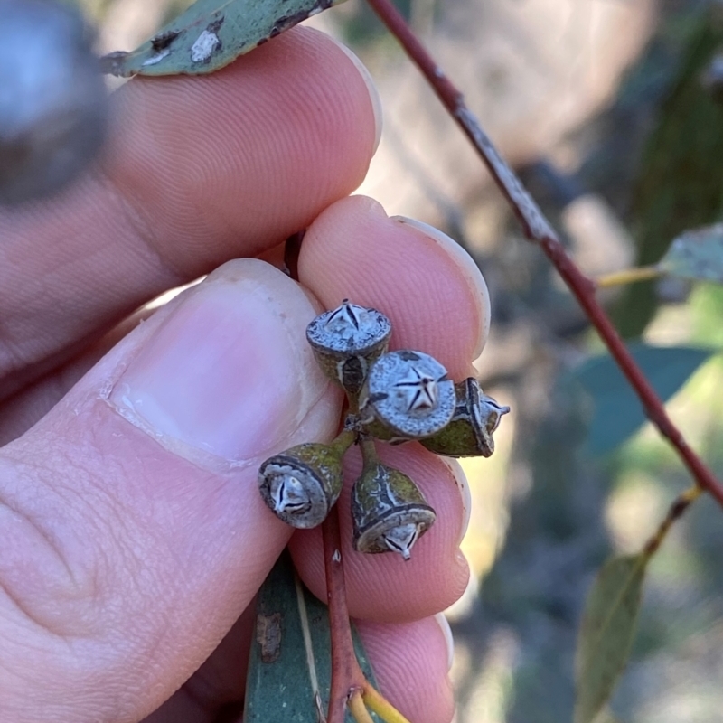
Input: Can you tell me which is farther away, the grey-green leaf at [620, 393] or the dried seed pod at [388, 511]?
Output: grey-green leaf
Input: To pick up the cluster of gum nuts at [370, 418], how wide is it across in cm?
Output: 1.7
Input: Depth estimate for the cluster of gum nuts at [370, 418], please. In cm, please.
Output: 8.9
